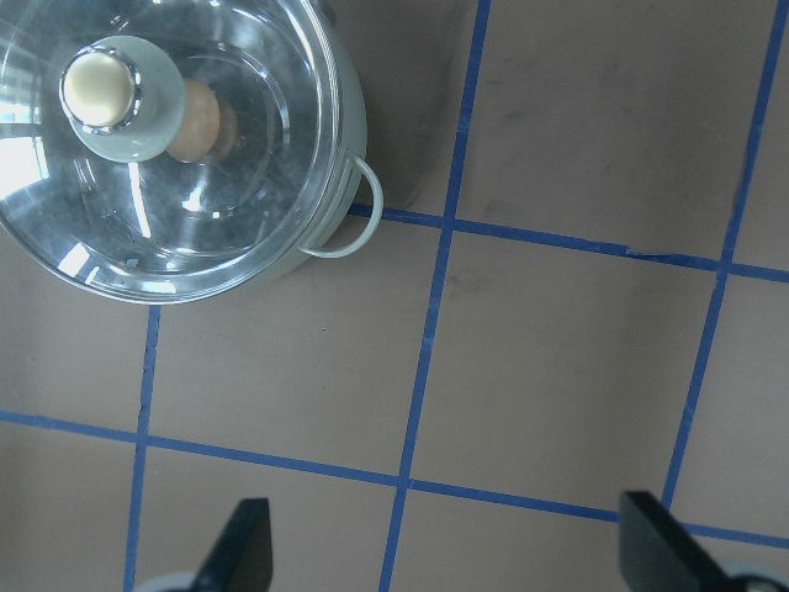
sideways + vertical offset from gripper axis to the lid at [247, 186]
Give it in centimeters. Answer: Shift 12.3 centimeters left and 11.4 centimeters up.
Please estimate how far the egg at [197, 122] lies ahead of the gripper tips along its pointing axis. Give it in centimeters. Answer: The egg at [197, 122]: 24.8 centimeters.
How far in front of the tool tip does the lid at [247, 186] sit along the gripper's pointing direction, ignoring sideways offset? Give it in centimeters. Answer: Roughly 26.9 centimeters ahead of the tips.
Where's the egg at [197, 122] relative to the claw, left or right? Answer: I'd say left.
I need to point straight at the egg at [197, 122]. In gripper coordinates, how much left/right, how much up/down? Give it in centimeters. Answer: Move 15.0 centimeters left and 15.6 centimeters up.
